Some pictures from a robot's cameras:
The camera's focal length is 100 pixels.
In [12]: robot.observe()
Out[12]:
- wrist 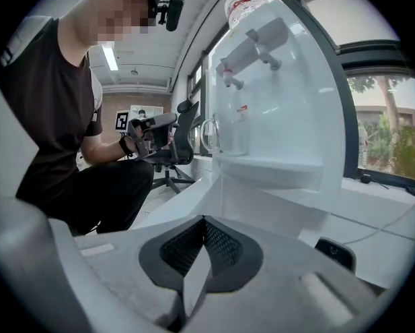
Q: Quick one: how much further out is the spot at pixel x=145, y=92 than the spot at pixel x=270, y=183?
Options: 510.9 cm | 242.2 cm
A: 242.2 cm
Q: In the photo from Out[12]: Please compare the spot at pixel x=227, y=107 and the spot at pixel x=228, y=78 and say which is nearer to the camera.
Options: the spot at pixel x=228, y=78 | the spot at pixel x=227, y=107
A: the spot at pixel x=228, y=78
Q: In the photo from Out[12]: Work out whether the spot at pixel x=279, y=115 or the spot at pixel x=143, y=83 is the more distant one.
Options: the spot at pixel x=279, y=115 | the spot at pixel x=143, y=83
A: the spot at pixel x=143, y=83
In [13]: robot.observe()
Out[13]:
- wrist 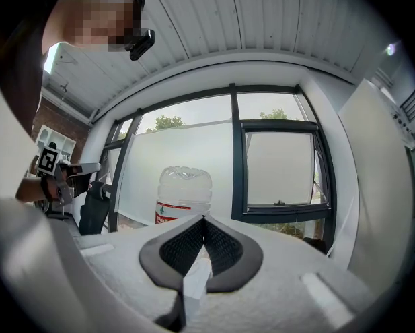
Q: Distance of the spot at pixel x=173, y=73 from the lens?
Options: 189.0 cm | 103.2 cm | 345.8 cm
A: 103.2 cm
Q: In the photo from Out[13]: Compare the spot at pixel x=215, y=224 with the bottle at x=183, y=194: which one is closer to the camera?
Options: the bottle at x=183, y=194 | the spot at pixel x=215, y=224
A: the spot at pixel x=215, y=224
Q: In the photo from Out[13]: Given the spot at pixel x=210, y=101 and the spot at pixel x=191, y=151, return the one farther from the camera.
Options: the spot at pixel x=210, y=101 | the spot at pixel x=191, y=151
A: the spot at pixel x=210, y=101
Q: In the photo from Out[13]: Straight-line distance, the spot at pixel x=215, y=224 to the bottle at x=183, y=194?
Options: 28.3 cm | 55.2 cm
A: 28.3 cm
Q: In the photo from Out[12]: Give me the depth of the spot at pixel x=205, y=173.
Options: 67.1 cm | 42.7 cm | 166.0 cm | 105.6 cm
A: 105.6 cm
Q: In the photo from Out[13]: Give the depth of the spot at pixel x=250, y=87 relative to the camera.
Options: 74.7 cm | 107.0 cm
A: 107.0 cm
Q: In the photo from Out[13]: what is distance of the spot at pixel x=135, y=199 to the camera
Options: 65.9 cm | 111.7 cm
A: 111.7 cm
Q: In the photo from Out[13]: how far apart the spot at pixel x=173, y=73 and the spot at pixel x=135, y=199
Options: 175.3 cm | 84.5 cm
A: 175.3 cm
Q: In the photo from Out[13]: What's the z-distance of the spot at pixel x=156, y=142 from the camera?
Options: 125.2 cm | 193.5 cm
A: 125.2 cm
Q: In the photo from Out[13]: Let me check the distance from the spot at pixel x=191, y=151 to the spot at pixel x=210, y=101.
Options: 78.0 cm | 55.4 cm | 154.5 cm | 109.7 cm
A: 78.0 cm
